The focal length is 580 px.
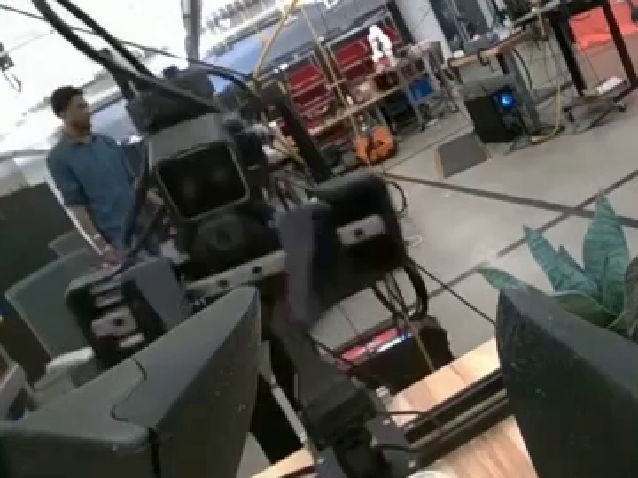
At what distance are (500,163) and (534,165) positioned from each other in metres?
0.442

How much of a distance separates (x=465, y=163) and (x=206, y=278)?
5471 millimetres

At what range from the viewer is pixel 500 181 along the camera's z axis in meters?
4.582

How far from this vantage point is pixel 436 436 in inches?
30.42

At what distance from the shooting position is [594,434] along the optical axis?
2.91 inches

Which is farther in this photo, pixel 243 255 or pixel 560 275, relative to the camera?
pixel 560 275

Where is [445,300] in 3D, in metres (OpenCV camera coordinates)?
(0.713, 0.340, 3.204)

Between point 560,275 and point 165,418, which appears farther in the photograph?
point 560,275

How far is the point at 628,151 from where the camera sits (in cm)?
387.9

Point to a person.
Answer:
(91, 179)

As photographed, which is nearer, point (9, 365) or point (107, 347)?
point (107, 347)

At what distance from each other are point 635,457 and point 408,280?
1608 mm

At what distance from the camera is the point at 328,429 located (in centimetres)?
72.9

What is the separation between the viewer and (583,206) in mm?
3432

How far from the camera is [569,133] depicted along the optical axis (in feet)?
15.871

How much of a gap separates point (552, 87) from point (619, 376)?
236.39 inches

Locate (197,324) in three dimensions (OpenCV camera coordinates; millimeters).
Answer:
(-18, 13, 86)

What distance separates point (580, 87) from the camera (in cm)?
501.6
